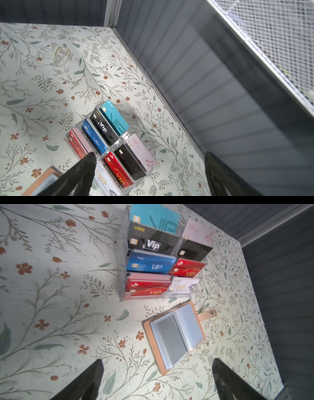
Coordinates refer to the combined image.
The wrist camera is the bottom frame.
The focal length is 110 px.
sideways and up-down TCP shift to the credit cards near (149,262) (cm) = left: 1.0, up: 5.8
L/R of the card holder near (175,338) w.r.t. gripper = right
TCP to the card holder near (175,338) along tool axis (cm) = 12.2
